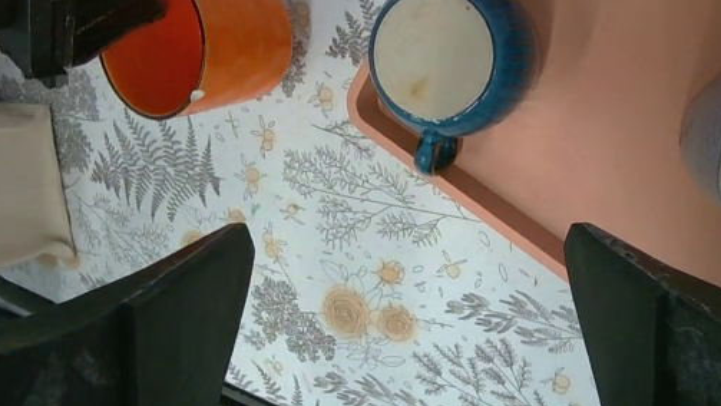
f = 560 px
[request] To make the orange mug near (220, 46) bump the blue mug near (452, 52) by a sideways shove, should the shove go leftward or rightward, as the camera sees it?
a: leftward b: rightward
[reply] b: rightward
[request] Suppose the image is rotated so its left edge becomes the top edge. Would the blue mug near (452, 52) be below or above the orange mug near (220, 46)?
a: below b: above
[reply] a: below
